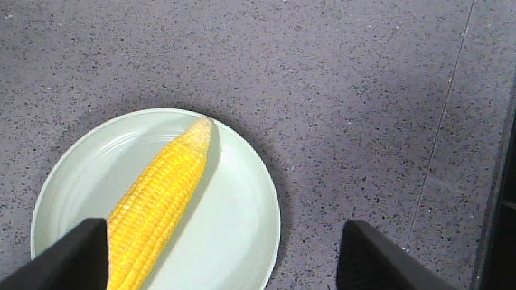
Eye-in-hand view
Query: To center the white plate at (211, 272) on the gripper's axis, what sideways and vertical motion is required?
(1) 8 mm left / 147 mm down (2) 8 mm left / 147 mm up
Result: 1
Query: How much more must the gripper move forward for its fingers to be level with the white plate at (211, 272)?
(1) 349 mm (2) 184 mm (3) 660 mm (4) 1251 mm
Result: 2
